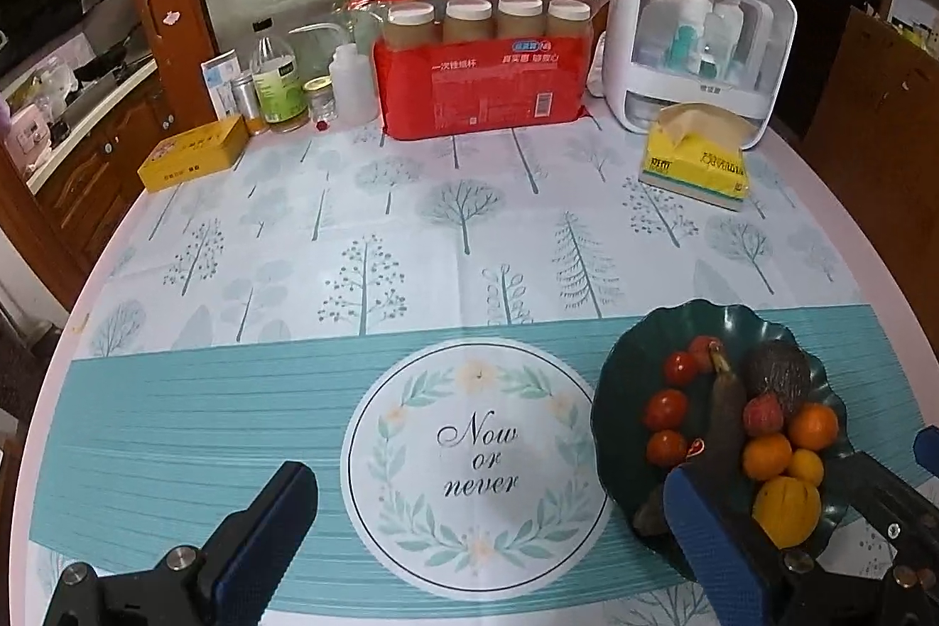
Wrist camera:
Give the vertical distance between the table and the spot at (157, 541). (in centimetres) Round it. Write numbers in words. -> zero centimetres
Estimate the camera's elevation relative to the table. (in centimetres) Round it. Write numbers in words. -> thirty centimetres
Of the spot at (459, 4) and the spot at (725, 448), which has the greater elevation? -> the spot at (459, 4)
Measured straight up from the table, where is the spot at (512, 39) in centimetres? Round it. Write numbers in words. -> fourteen centimetres
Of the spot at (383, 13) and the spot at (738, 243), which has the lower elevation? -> the spot at (738, 243)
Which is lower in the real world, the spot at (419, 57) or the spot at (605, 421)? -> the spot at (605, 421)
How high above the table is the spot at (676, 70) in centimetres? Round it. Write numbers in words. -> eleven centimetres
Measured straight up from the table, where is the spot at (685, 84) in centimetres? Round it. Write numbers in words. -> ten centimetres
